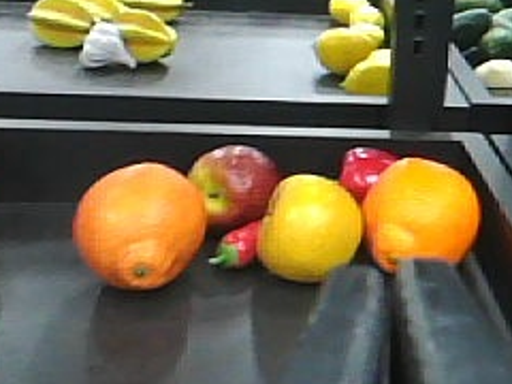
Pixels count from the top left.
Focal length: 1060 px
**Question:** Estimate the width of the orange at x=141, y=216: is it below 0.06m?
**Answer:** No

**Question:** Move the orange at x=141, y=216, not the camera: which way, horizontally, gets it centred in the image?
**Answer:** Right

